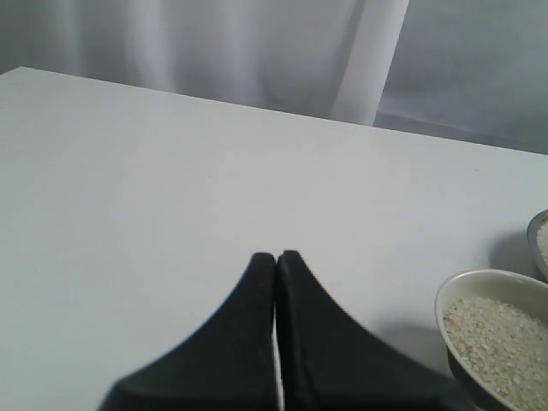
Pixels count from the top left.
In the pointing direction, the distance still to close between the jaws and the rice at [499, 340] is 14.1 centimetres.
From the hand camera's perspective, the rice at [499, 340] is offset from the gripper centerline by 13.4 centimetres down.
